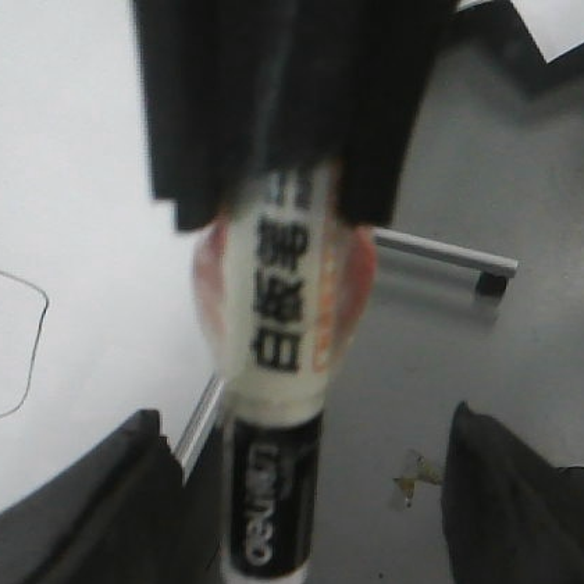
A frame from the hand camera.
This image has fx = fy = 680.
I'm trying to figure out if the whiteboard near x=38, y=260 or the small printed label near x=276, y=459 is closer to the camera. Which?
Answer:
The small printed label.
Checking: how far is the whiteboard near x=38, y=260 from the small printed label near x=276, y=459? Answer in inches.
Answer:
13 inches.
